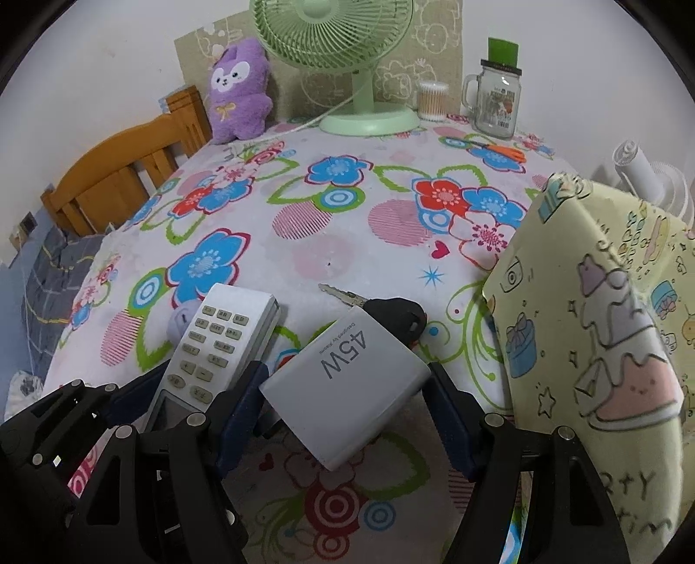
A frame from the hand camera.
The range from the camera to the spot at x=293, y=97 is 43.5 centimetres.
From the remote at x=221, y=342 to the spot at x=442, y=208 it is 20.6 centimetres.
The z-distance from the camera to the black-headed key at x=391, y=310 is 15.0 centimetres.
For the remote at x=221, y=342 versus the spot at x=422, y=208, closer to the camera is the remote at x=221, y=342.
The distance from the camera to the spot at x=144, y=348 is 16.2 centimetres.
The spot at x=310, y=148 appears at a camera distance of 33.5 centimetres.
